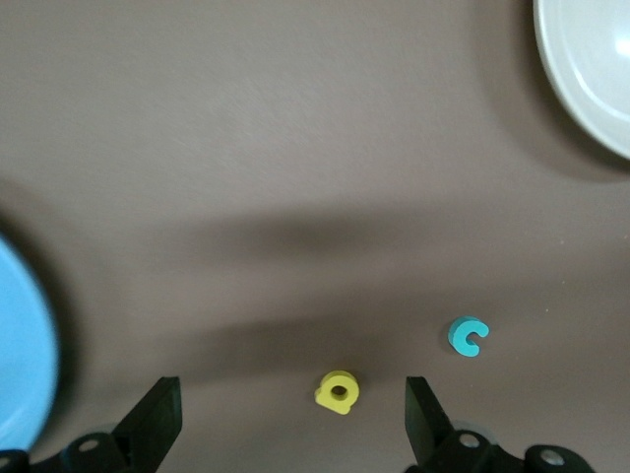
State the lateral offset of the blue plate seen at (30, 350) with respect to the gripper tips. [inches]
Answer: Left: 6 inches.
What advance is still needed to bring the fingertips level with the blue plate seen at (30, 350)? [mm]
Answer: Around 59 millimeters.
